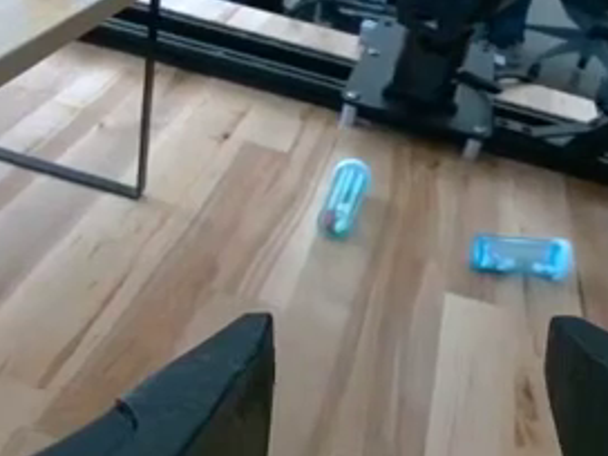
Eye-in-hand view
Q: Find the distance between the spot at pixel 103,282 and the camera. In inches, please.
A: 15.6 inches
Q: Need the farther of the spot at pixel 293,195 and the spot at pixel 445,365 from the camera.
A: the spot at pixel 293,195
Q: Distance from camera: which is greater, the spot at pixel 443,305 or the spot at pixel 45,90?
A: the spot at pixel 45,90
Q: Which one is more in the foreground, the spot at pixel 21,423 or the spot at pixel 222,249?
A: the spot at pixel 21,423
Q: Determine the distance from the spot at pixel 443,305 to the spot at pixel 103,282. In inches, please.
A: 7.6 inches
